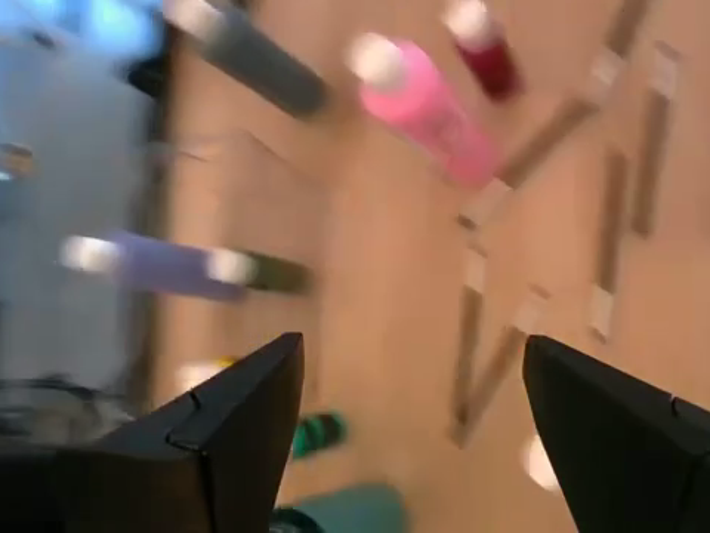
By how much should the gripper move forward to bring its tips level with the white cap located at [374, 58] (centimeters)?
Answer:
Roughly 20.5 cm ahead of the tips.
Q: how far are the fingertips from the paintbrush located at [616, 172] (centimeters)?
Answer:
roughly 31.5 cm
Side offset from my fingertips to the white cap located at [374, 58] (centimeters)?
Answer:
Looks like 0.7 cm left.
